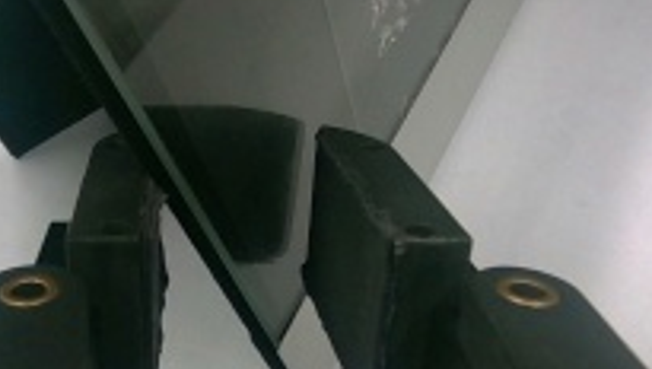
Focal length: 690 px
Depth-wise, point (195,354) or point (268,36): which comes first?
Answer:
Point (268,36).
What's the length of the vector from point (128,109) to point (268,36)?
Answer:
0.024 m.
what is distance between point (195,354) and point (262,230)
Answer:
0.058 m.
Find the distance between point (271,135) and the camera.
Answer:
0.093 m.
Which is farther out, point (233,20) or point (523,227)?
Answer:
Point (523,227).
Taking depth into account, what's the distance between point (271,135) and point (233,20)?
Answer:
0.018 m.
please estimate depth for point (128,109)
Answer:
0.070 m.
Let me know the depth of point (262,230).
Answer:
0.096 m.
